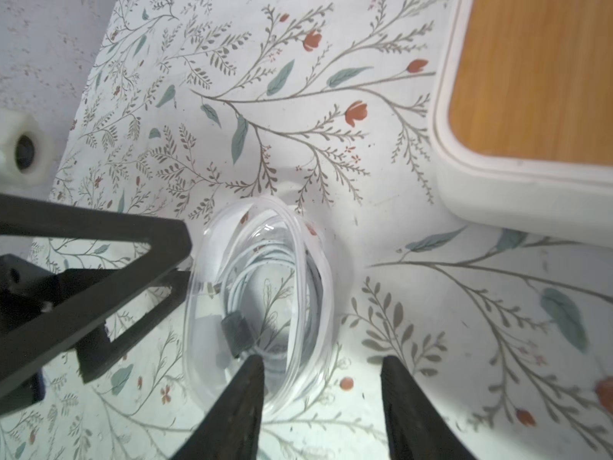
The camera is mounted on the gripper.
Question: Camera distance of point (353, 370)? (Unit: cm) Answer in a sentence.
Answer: Along the camera's viewing axis, point (353, 370) is 14 cm out.

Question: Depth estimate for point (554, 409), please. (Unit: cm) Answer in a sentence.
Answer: In this image, the depth of point (554, 409) is roughly 9 cm.

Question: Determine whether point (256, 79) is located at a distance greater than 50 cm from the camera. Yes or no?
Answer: no

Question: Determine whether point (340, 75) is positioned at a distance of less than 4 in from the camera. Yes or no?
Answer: no

